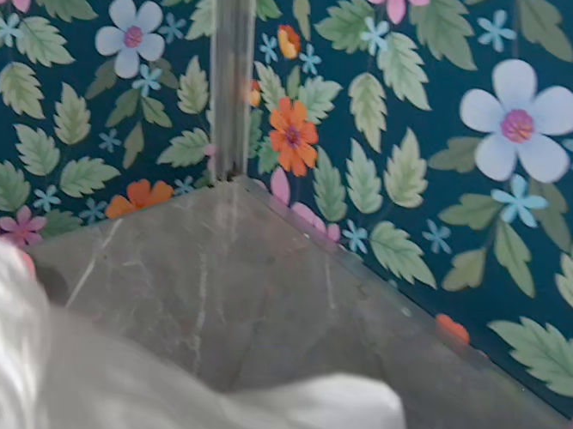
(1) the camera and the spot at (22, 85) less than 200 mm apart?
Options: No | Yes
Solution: No
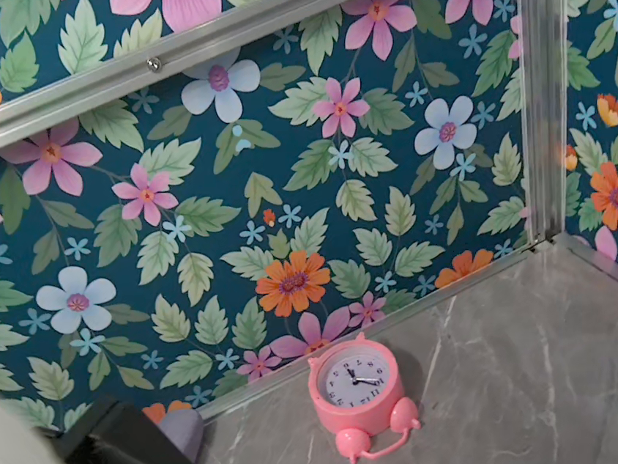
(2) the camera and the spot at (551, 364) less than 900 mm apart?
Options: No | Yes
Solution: Yes
